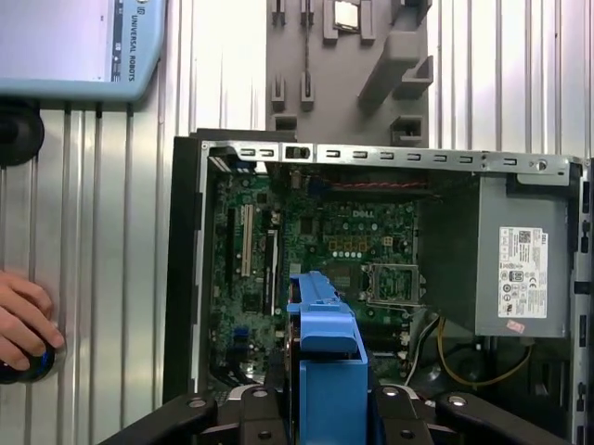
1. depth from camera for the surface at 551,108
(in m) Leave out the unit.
0.482
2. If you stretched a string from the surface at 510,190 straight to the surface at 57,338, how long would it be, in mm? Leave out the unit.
516
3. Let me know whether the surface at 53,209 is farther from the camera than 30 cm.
yes
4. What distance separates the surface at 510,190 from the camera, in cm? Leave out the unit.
31.3
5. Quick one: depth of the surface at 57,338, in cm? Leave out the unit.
44.0
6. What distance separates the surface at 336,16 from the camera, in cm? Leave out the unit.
45.8
